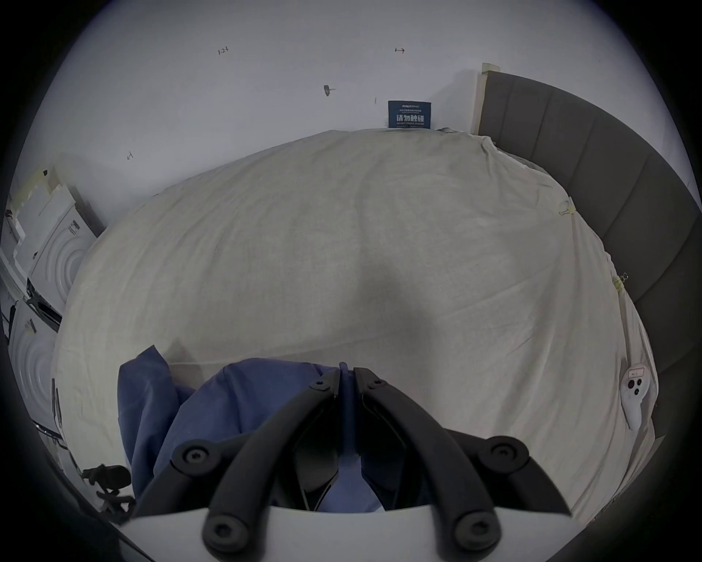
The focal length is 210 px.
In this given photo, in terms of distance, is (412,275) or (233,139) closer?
(412,275)

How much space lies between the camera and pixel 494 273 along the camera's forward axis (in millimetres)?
227

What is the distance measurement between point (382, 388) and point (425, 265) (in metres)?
0.196

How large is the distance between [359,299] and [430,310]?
0.080 m

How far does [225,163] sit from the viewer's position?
683 millimetres

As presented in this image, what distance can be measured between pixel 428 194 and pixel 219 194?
1.618 ft

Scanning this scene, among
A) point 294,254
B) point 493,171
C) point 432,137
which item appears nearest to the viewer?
point 294,254

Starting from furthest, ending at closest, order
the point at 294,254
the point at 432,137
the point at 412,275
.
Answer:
the point at 432,137, the point at 294,254, the point at 412,275

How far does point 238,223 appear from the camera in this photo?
340mm

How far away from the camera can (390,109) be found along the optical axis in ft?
1.979

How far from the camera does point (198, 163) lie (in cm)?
64.7

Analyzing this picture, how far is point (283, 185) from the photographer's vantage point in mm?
403

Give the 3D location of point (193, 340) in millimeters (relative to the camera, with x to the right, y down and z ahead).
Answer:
(-207, 77, 215)

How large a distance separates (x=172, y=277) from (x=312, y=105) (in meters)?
0.720

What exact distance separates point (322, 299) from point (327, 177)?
0.292 metres

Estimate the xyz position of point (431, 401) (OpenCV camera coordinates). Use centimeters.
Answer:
(7.5, 11.1, 16.4)

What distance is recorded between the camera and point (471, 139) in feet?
1.668

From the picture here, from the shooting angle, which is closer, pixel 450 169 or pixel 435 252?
pixel 435 252

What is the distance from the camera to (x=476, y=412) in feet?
0.492

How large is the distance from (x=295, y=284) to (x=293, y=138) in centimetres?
71.5

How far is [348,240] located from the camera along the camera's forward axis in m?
0.283

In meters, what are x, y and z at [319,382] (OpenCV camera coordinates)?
(-0.015, 0.048, 0.090)

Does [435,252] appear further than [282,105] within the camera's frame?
No
